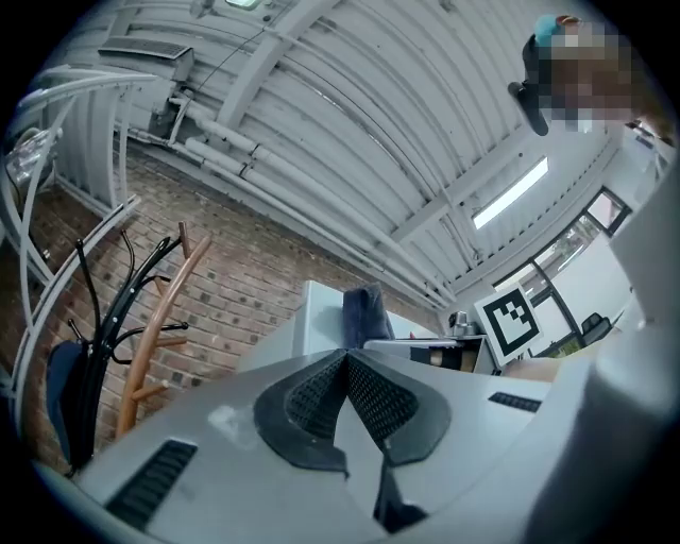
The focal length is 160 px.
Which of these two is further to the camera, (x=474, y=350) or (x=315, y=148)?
(x=315, y=148)

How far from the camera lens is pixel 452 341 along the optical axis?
0.13 meters

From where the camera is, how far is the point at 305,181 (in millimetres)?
962

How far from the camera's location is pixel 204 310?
0.55 m

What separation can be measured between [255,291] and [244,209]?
2.184ft

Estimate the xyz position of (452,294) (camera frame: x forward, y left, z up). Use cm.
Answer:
(230.1, -174.3, -36.4)

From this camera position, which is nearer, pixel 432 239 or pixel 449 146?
pixel 449 146

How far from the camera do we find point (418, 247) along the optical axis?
79.79 inches

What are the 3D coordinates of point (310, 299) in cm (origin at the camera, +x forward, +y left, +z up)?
(20.3, 4.2, -3.5)

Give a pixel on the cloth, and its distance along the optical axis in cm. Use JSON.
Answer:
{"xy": [366, 316], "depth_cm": 19.2}

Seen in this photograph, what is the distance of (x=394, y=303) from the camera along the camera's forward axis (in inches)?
71.22

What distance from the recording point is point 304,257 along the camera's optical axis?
119.5cm

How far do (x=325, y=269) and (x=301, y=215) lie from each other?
0.46 meters

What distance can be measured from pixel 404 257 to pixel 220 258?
1.51 m

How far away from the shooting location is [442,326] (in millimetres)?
2629

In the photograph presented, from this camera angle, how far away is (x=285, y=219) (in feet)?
4.09

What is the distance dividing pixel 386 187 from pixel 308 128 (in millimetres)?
864

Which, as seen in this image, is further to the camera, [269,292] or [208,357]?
[269,292]
